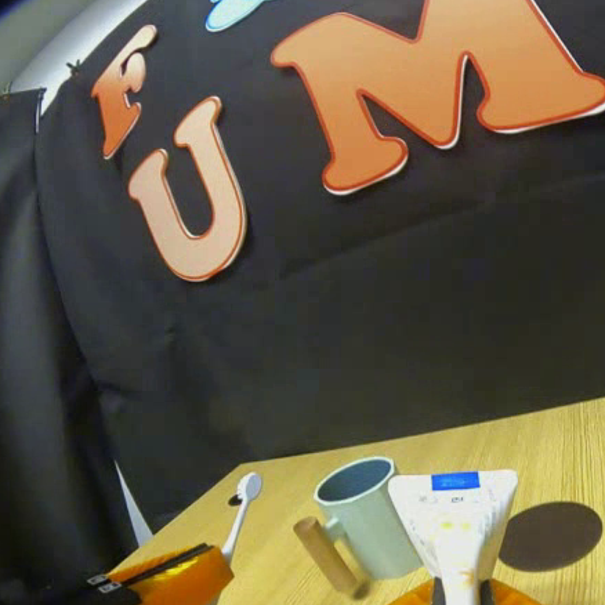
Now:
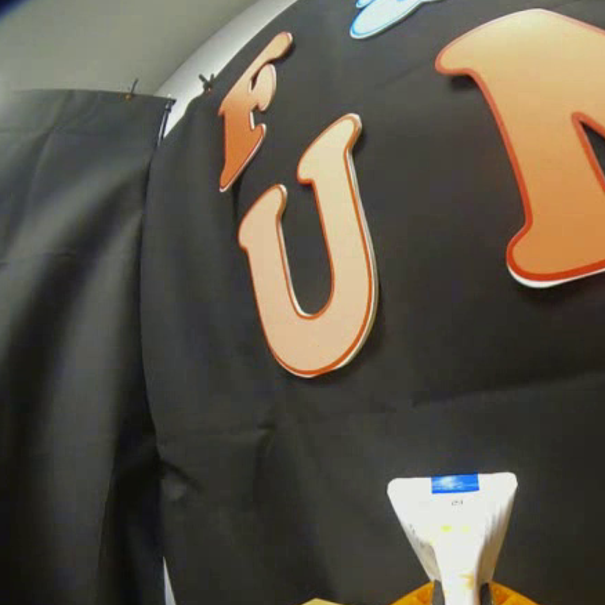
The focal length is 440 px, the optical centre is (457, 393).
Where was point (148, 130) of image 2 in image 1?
[27, 120]
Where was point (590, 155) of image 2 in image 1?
[366, 114]
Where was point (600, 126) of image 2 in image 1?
[372, 95]
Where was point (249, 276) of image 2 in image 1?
[143, 219]
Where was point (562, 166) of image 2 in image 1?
[350, 122]
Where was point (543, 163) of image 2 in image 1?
[339, 122]
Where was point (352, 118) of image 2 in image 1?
[214, 99]
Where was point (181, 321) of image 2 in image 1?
[90, 267]
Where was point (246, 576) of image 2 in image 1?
[185, 456]
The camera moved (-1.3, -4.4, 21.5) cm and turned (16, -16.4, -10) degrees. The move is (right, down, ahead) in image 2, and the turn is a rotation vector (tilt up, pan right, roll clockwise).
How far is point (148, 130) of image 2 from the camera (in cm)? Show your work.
Match in image 1: (27, 120)
Lens distortion: too large to triangulate
Depth by eye ~ 61.5 cm
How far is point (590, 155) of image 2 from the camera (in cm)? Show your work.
Match in image 1: (366, 114)
Lens distortion: too large to triangulate
Depth by eye ~ 24.4 cm
